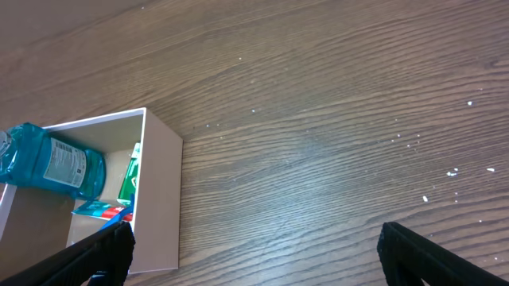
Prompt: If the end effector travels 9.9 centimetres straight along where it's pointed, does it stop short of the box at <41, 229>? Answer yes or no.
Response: yes

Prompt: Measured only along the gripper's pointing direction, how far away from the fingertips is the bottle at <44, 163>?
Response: 20.7 centimetres or so.

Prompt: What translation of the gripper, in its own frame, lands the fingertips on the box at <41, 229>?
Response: Measured from the fingertips in the gripper's frame, the box at <41, 229> lies 28.5 centimetres to the left, 17.9 centimetres down and 19.1 centimetres forward.

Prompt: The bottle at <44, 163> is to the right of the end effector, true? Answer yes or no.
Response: no

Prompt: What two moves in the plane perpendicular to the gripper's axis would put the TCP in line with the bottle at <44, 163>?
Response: You'd move 26.2 centimetres to the left and 8.6 centimetres down.

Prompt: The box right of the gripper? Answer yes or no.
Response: no

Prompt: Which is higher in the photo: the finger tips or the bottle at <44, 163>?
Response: The bottle at <44, 163> is higher in the photo.

